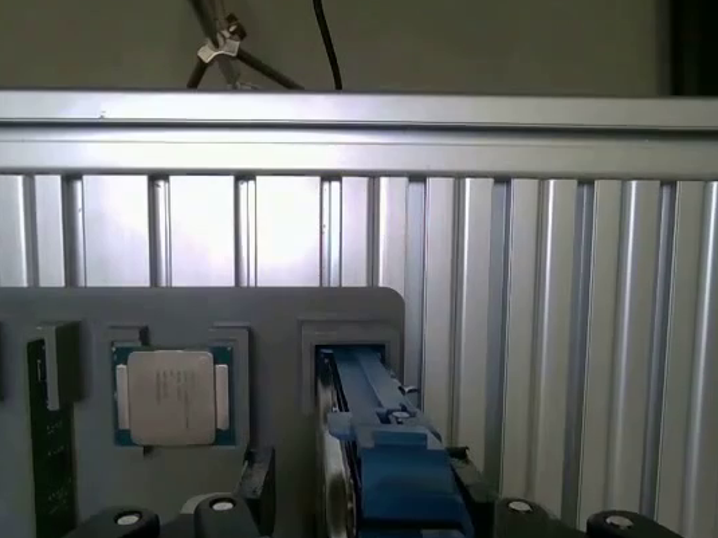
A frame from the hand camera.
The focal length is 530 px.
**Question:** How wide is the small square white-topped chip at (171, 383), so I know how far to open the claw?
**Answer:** Roughly 3.6cm.

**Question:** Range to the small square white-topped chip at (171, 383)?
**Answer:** 22.4cm from the camera.

